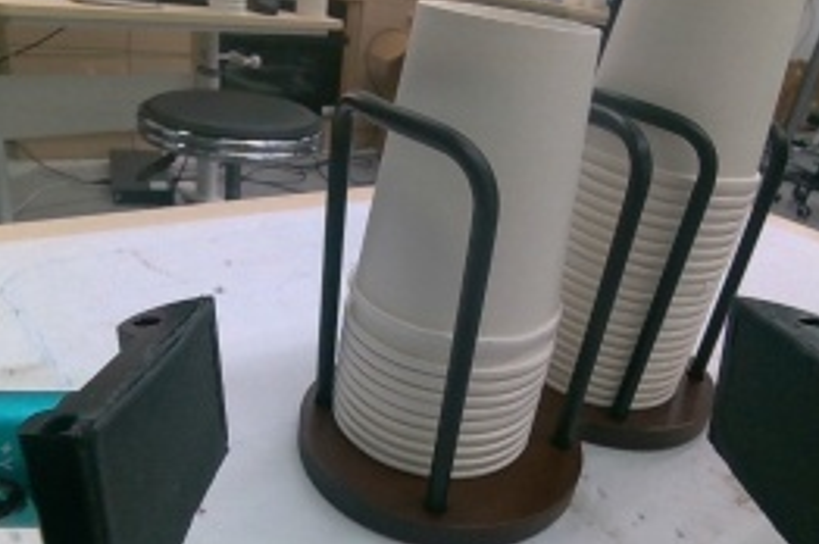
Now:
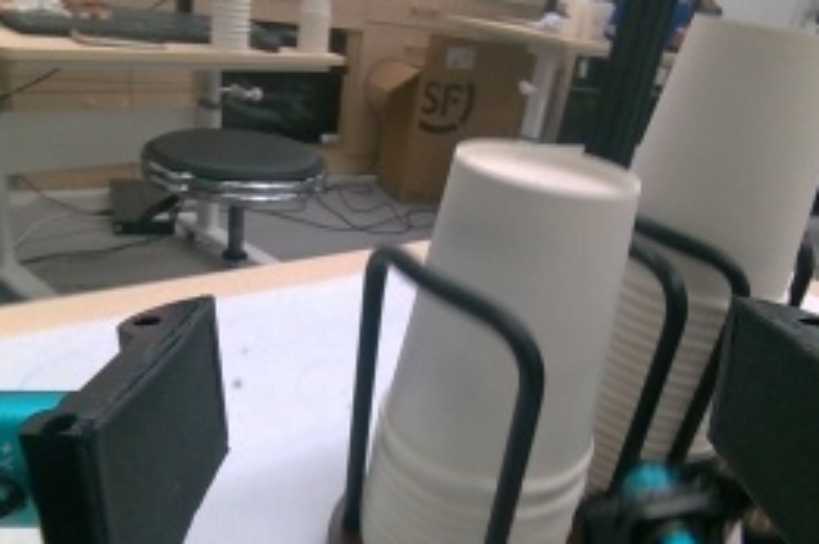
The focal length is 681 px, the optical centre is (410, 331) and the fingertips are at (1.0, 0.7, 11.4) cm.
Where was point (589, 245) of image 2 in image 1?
[549, 81]
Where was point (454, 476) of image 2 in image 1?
[418, 330]
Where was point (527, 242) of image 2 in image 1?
[487, 80]
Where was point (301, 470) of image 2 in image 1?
[277, 362]
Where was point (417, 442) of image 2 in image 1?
[383, 301]
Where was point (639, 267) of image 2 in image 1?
[604, 133]
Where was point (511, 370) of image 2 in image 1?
[465, 195]
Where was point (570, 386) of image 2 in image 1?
[530, 236]
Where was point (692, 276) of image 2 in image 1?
[658, 145]
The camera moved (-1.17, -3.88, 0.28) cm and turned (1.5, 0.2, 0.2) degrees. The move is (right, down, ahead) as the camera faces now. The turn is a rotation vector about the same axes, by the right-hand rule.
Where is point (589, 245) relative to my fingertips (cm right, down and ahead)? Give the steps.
Same point in image 1: (549, 81)
Lens distortion: small
Without the rotation = (549, 81) rotated by (-1.5, -0.2, -0.2) degrees = (544, 101)
Disparity in y = 101 - 245 = -144 px
Pixels from centre = 101 - 331 = -230 px
Depth = (focal length · move down - pixels from centre · move ahead) / disparity = (681 · (-3.88) - (-230) · 0.28) / (-144) = (-2642.28 - (-64.4)) / (-144) = -2577.88 / (-144) = 17.9 cm
Right of the camera = (x - centre x) · depth / focal length = (589 - 410) · 17.9 / 681 = 4.7 cm
Down from the camera = (y - centre y) · depth / focal length = (245 - 331) · 17.9 / 681 = -2.3 cm
Offset = (right, down, depth) - fingertips = (4.7, -2.3, 17.9) - (1.0, 0.7, 11.4) = (3.7, -3.0, 6.5) cm
Between the fingers? no
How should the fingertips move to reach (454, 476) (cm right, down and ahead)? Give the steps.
Same point in image 1: (418, 330)
Lens distortion: small
Without the rotation = (418, 330) rotated by (-1.5, -0.2, -0.2) degrees = (416, 348)
Disparity in y = 348 - 476 = -128 px
Pixels from centre = 348 - 331 = 17 px
Depth = (focal length · move down - pixels from centre · move ahead) / disparity = (681 · (-3.88) - 17 · 0.28) / (-128) = (-2642.28 - 4.76) / (-128) = -2647.04 / (-128) = 20.7 cm
Right of the camera = (x - centre x) · depth / focal length = (454 - 410) · 20.7 / 681 = 1.3 cm
Down from the camera = (y - centre y) · depth / focal length = (476 - 331) · 20.7 / 681 = 4.4 cm
Offset = (right, down, depth) - fingertips = (1.3, 4.4, 20.7) - (1.0, 0.7, 11.4) = (0.3, 3.7, 9.3) cm
Between the fingers? no
